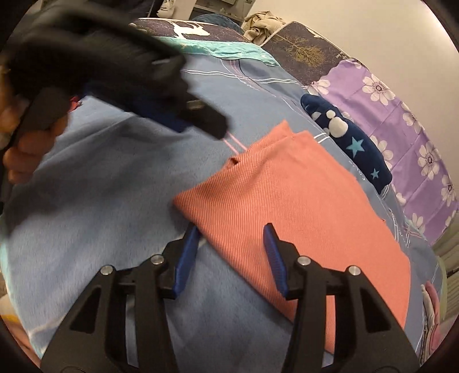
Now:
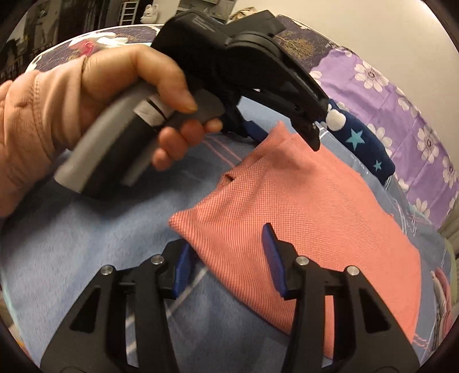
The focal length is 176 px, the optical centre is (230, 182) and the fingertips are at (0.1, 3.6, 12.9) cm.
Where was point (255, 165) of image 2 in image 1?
[259, 152]
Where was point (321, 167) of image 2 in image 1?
[319, 164]
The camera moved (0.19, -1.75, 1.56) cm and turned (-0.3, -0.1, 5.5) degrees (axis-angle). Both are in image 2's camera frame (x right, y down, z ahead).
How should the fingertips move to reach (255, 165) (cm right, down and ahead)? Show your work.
Match in image 1: (259, 152)
Lens distortion: too large to triangulate
Depth ≈ 15.8 cm
Right of the camera = (x - centre x) × depth / focal length = (255 - 230) × 15.8 / 176 = 2.2 cm
Down from the camera = (y - centre y) × depth / focal length = (165 - 182) × 15.8 / 176 = -1.5 cm
From the fingertips = (right, down, depth) - fingertips = (2.2, -1.5, 15.8) - (0.1, 3.6, 12.9) = (2.1, -5.1, 2.9) cm
Would the fingertips close on that exact spot? no
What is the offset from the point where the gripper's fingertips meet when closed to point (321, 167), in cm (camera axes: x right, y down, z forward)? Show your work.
Match in image 1: (319, 164)
Lens distortion: too large to triangulate
Depth ≈ 20.5 cm
Right of the camera ≈ 11.8 cm
Down from the camera ≈ -1.9 cm
From the fingertips = (right, down, depth) - fingertips = (11.8, -1.9, 20.5) - (0.1, 3.6, 12.9) = (11.7, -5.5, 7.6) cm
Would the fingertips close on that exact spot? no
